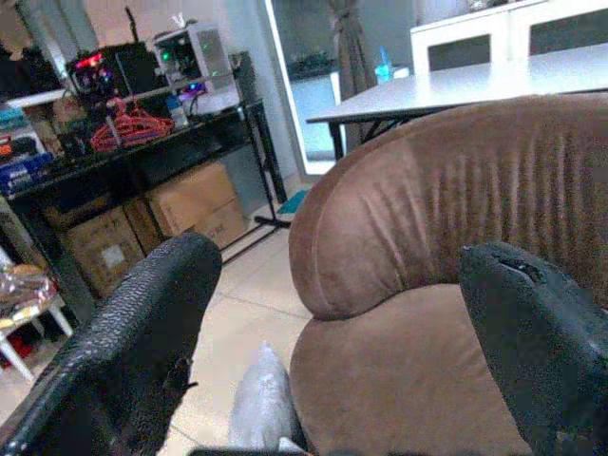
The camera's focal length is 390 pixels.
1. Depth-wise, which is further back, the spot at pixel (38, 152) or the grey pillow near (261, 403)?
the spot at pixel (38, 152)
2. Work out how far the spot at pixel (540, 332) is from the camera's viewpoint. (in inches)
about 2.7 inches
3. From the camera's point of view, is the spot at pixel (457, 358) or the spot at pixel (332, 300) farther away?
the spot at pixel (332, 300)
4. Out of the spot at pixel (550, 157) and the spot at pixel (404, 270), which is closer in?
the spot at pixel (550, 157)
